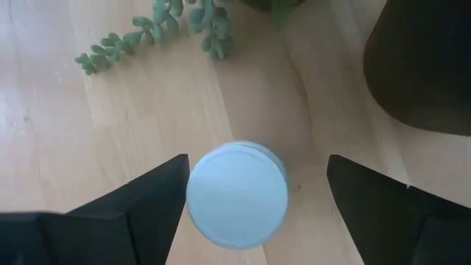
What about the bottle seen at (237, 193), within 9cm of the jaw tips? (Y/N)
Y

